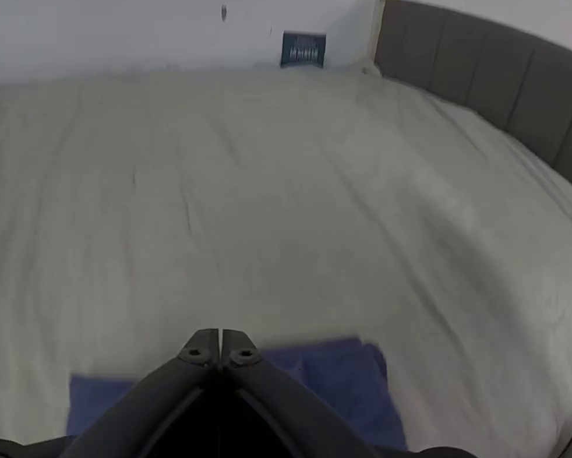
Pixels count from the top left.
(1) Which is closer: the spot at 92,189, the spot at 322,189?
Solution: spot at 92,189
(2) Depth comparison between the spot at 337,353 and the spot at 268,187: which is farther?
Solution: spot at 268,187
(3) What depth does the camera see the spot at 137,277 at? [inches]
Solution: 11.8
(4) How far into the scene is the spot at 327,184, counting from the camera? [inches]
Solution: 18.8
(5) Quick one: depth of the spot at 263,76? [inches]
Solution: 35.5
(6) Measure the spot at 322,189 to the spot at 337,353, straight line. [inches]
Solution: 9.8
